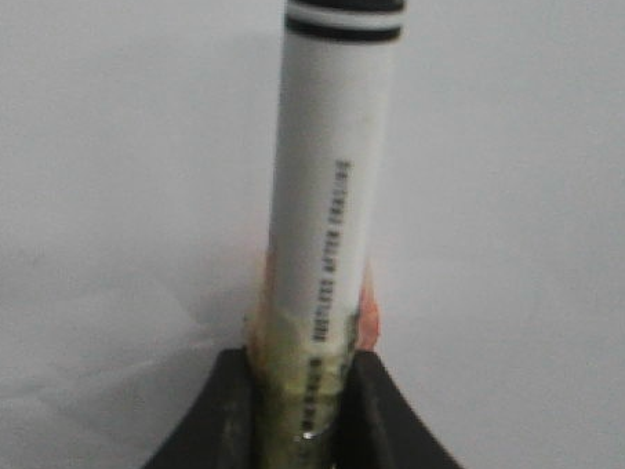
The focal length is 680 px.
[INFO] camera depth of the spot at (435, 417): 15.9 cm
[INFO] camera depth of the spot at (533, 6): 13.0 cm
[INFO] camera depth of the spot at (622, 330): 16.3 cm
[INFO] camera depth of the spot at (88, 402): 13.5 cm
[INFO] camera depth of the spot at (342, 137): 8.3 cm
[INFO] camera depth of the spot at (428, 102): 13.0 cm
